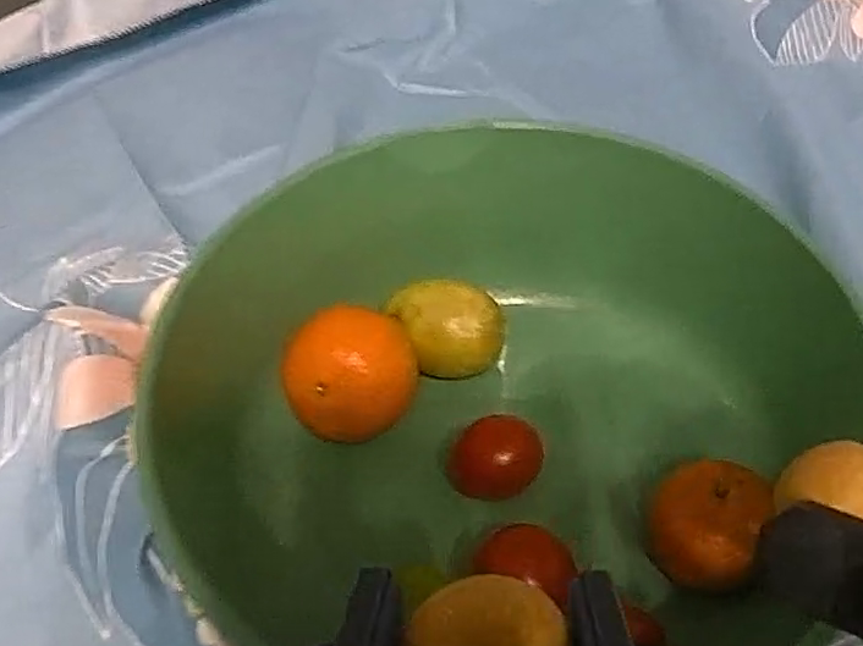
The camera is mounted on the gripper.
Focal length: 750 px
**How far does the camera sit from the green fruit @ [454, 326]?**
Looks like 25.7 cm.

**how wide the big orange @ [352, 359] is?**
Somewhere near 4.5 cm.

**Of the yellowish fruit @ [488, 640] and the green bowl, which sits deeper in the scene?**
The green bowl, I'd say.

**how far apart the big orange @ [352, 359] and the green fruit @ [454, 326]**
Somewhere around 4.1 cm.

